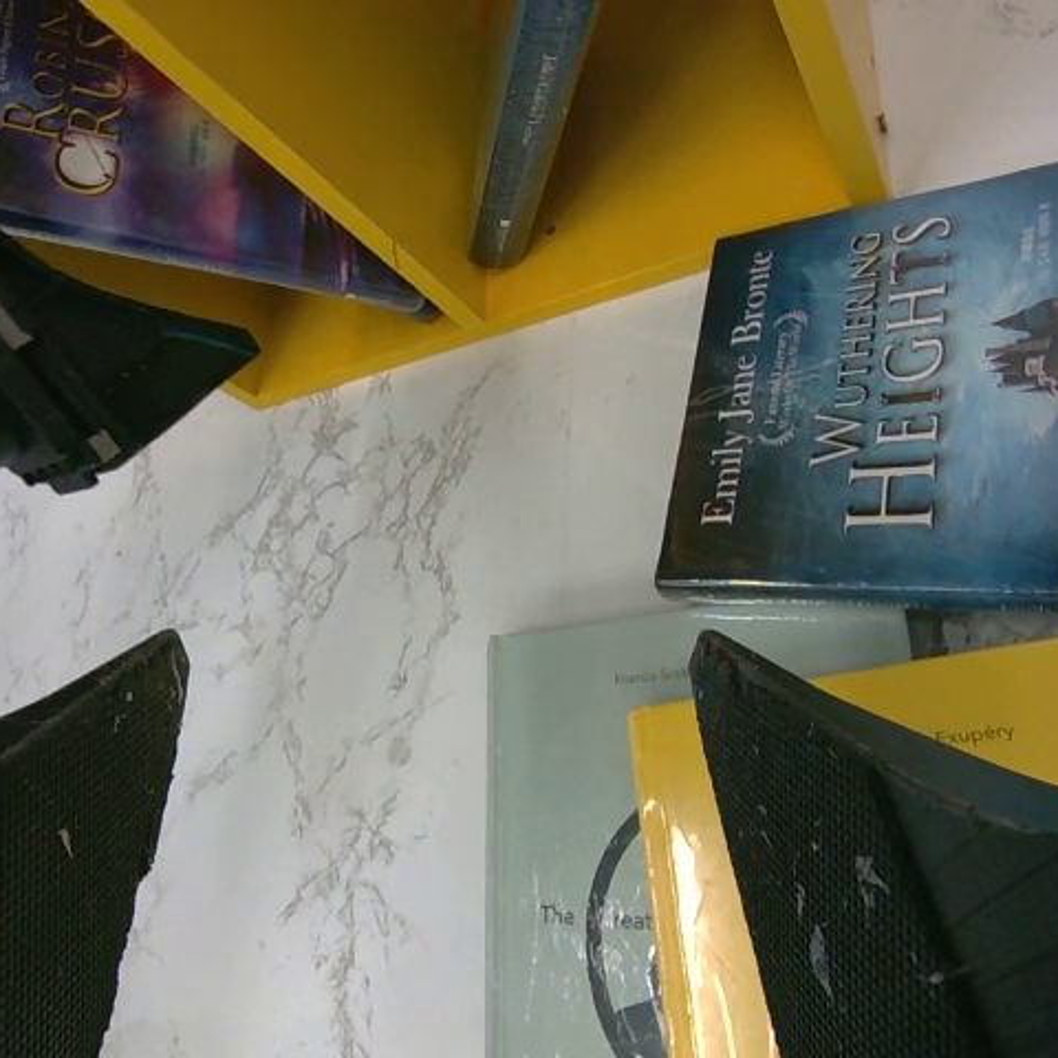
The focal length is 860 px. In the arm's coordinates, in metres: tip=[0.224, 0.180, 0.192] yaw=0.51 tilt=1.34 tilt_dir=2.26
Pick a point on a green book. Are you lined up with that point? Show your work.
Green book: pixel (574, 990)
Where the gripper would land if lowered straight down: (768, 772)
Gap right in the picture: about -0.067 m
Gap up in the picture: about -0.066 m
Picture right, in the arm's axes = (cos(yaw), sin(yaw)) = (cos(0.51), sin(0.51)) = (0.873, 0.488)
Picture up, in the arm's axes = (-sin(yaw), cos(yaw)) = (-0.488, 0.873)
Move = gap right * picture right + gap up * picture up = -0.067 * (0.873, 0.488) + (-0.066) * (-0.488, 0.873) = (-0.026, -0.090) m
New position = tip + move = (0.224, 0.180) + (-0.026, -0.090) = (0.198, 0.090) m
Distance to move = sqrt((-0.026)^2 + (-0.090)^2) = 0.094 m
Lined up (within 0.02 m)? 0.094 >= 0.02, so no
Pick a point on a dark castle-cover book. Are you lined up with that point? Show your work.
Dark castle-cover book: pixel (922, 408)
Where the gripper would land if lowered straight down: (768, 772)
Gap right in the picture: about 0.073 m
Gap up in the picture: about 0.097 m
Picture right, in the arm's axes = (cos(yaw), sin(yaw)) = (cos(0.51), sin(0.51)) = (0.873, 0.488)
Picture up, in the arm's axes = (-sin(yaw), cos(yaw)) = (-0.488, 0.873)
Move = gap right * picture right + gap up * picture up = 0.073 * (0.873, 0.488) + 0.097 * (-0.488, 0.873) = (0.016, 0.120) m
New position = tip + move = (0.224, 0.180) + (0.016, 0.120) = (0.240, 0.300) m
Distance to move = sqrt(0.016^2 + 0.120^2) = 0.121 m
Lined up (within 0.02 m)? 0.121 >= 0.02, so no
